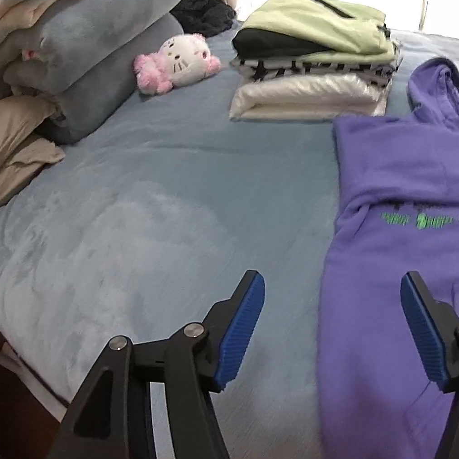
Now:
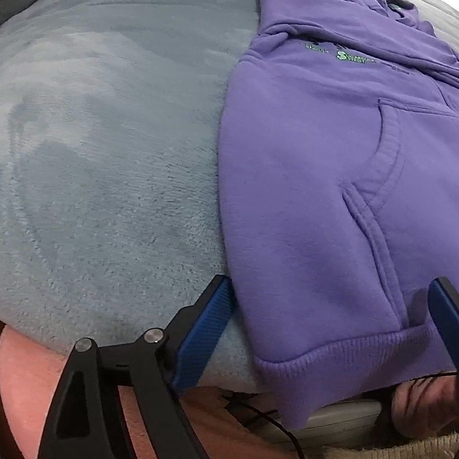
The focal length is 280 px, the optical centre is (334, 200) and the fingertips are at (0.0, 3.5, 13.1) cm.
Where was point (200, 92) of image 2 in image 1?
[296, 309]
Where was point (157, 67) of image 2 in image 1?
[253, 264]
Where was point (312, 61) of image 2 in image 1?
[393, 244]
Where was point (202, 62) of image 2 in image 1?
[293, 255]
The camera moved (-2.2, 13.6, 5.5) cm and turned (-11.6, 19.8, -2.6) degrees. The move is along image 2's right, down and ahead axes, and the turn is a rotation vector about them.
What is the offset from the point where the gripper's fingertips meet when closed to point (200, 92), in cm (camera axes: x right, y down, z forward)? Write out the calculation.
In image 1: (296, 309)
Lens distortion: too large to triangulate
Depth by eye ≈ 20.1 cm
Right of the camera ≈ -11.1 cm
Down from the camera ≈ -9.0 cm
Offset = (right, down, depth) − fingertips = (-11.1, -9.0, 20.1) − (0.0, 3.5, 13.1) = (-11.1, -12.5, 7.0) cm
If I closed now, would that point be between the fingertips? no
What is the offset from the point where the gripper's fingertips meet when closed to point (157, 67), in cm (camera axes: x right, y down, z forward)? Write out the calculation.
In image 1: (253, 264)
Lens distortion: too large to triangulate
Depth by eye ≈ 20.5 cm
Right of the camera ≈ -16.9 cm
Down from the camera ≈ -12.8 cm
Offset = (right, down, depth) − fingertips = (-16.9, -12.8, 20.5) − (0.0, 3.5, 13.1) = (-16.9, -16.3, 7.4) cm
If I closed now, would that point be between the fingertips? no
